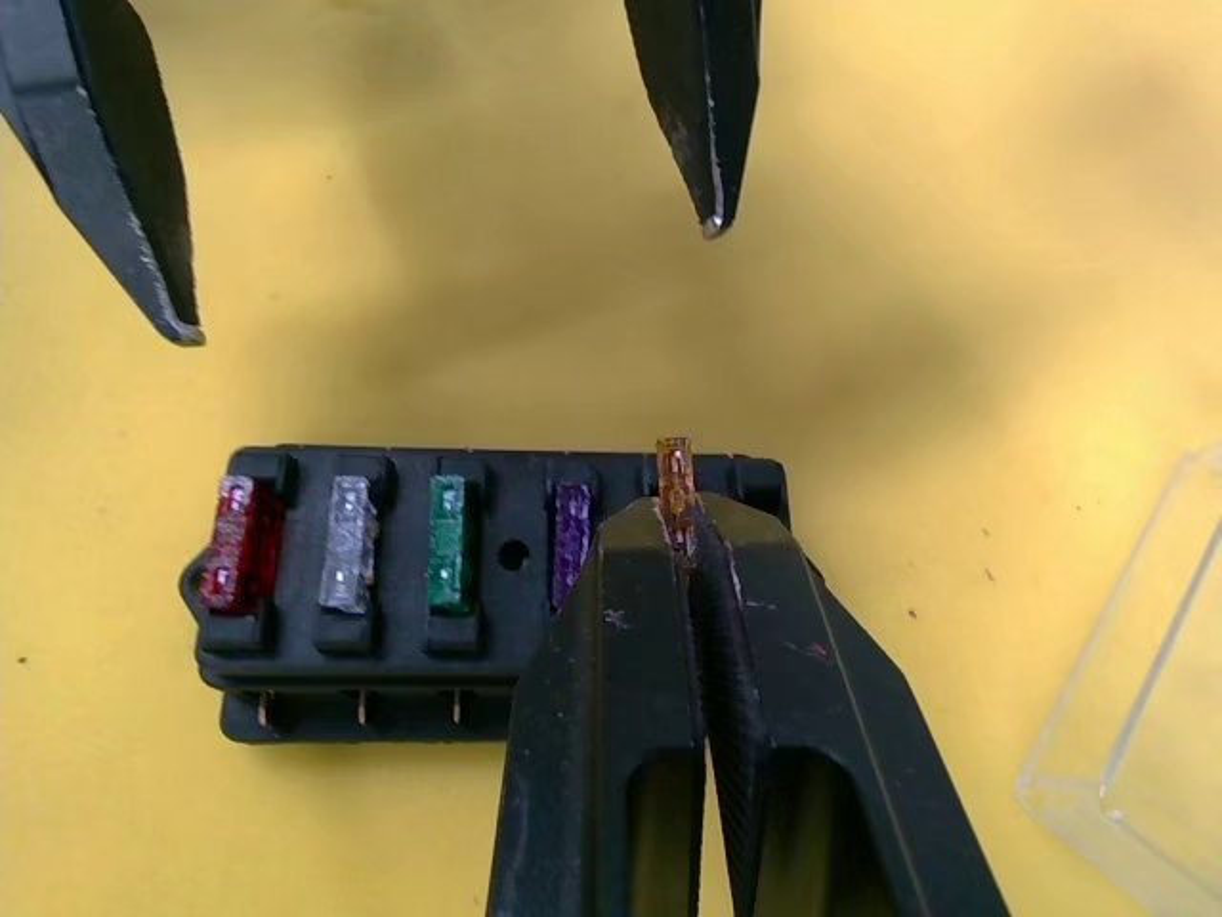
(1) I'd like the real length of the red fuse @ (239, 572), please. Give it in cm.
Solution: 2
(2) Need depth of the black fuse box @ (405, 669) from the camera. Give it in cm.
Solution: 11
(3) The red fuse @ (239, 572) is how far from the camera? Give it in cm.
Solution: 11
